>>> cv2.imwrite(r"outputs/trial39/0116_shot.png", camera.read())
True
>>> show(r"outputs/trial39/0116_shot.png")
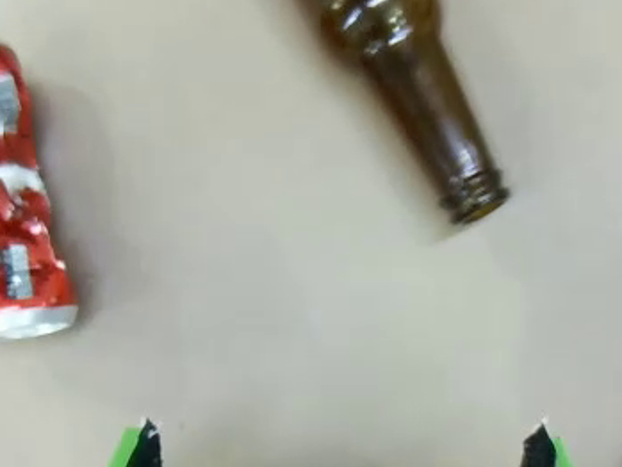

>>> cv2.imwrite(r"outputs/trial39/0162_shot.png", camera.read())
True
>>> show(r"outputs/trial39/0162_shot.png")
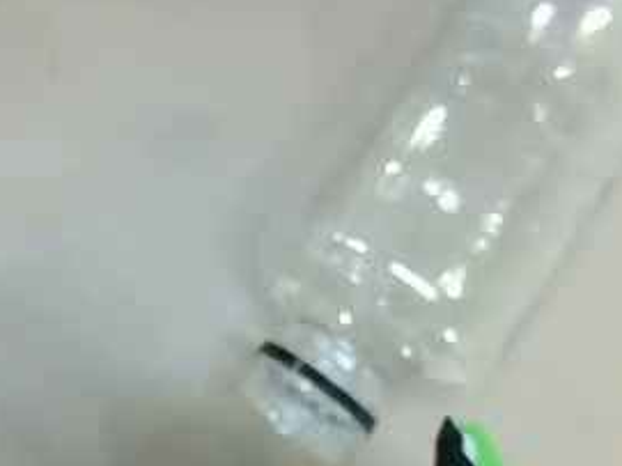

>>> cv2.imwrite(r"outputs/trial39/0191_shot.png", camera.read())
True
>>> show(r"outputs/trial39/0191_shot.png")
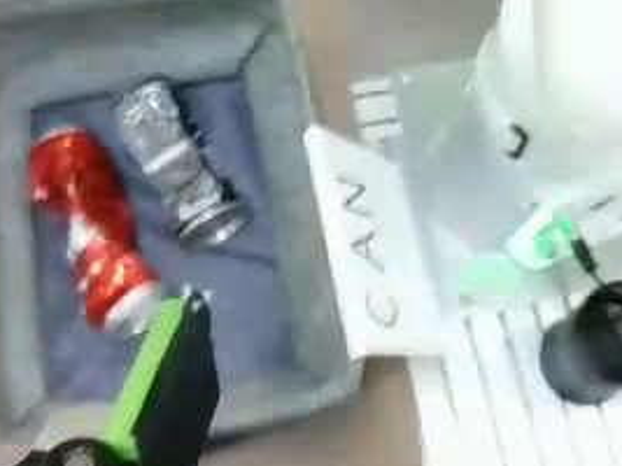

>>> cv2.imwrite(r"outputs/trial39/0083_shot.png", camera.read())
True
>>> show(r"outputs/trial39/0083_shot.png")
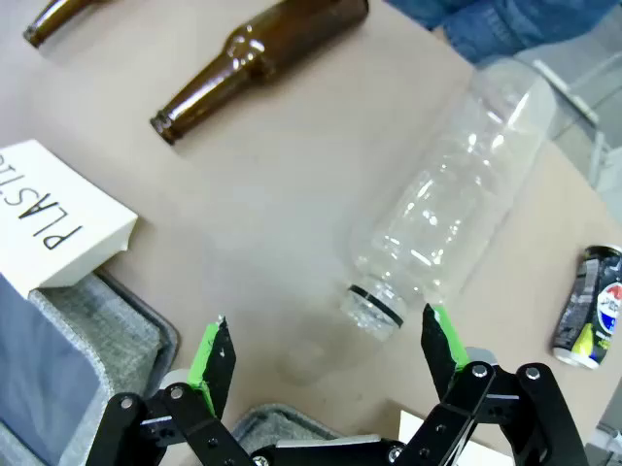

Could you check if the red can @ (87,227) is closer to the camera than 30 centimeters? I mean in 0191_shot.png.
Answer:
No.
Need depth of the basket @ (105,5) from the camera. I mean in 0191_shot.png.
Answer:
54.2 centimeters.
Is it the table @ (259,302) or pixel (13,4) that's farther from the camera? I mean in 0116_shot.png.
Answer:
Pixel (13,4).
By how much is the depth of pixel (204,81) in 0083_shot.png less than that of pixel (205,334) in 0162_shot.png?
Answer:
5.2 centimeters.
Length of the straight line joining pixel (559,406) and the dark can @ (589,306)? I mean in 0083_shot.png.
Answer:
25.6 centimeters.
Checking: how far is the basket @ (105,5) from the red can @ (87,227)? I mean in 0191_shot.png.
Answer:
14.8 centimeters.
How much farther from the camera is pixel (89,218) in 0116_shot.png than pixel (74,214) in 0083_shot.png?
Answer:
10.0 centimeters.
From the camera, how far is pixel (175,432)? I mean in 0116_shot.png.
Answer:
26.2 centimeters.
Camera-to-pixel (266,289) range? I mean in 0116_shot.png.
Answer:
26.9 centimeters.
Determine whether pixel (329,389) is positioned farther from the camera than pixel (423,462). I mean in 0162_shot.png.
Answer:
No.
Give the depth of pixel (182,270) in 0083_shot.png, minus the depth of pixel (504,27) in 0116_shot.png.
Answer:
-3.8 centimeters.
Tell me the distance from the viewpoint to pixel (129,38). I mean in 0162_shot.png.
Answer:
27.3 centimeters.
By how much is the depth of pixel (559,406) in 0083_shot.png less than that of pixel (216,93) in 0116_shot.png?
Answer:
21.5 centimeters.
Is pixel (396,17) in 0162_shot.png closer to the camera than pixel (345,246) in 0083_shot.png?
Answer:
No.
